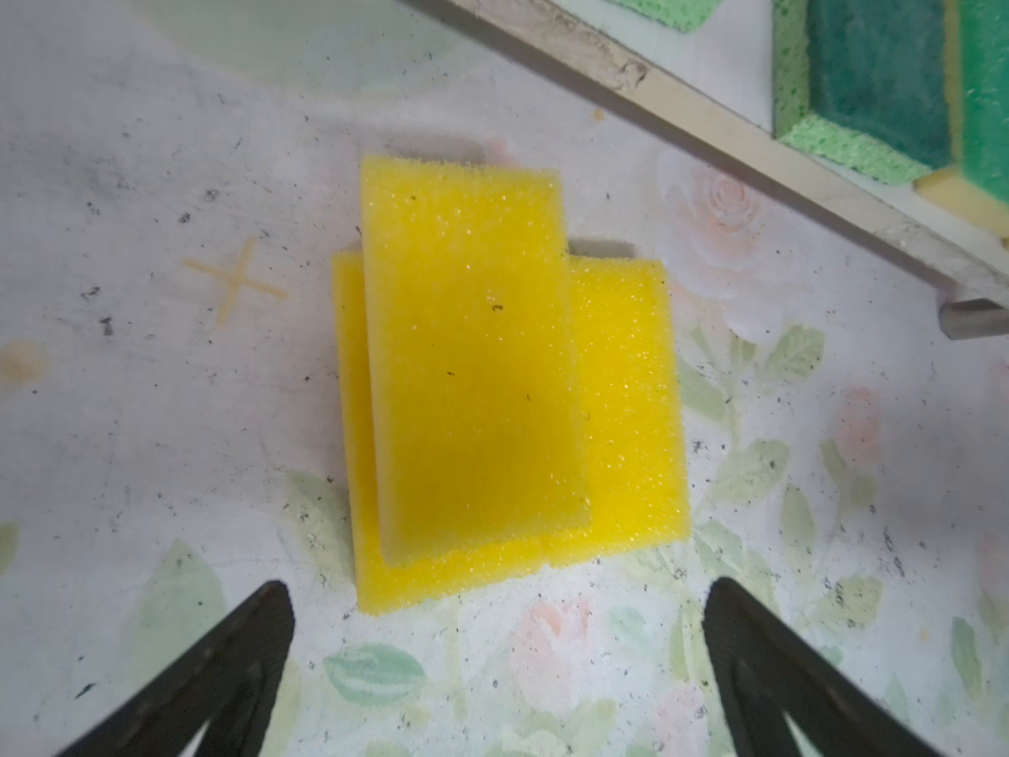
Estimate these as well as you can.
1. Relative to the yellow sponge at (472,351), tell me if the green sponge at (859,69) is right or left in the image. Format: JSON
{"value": "right"}
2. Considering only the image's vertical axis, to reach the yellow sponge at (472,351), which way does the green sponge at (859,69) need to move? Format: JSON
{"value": "down"}
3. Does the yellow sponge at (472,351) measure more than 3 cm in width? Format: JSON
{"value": true}
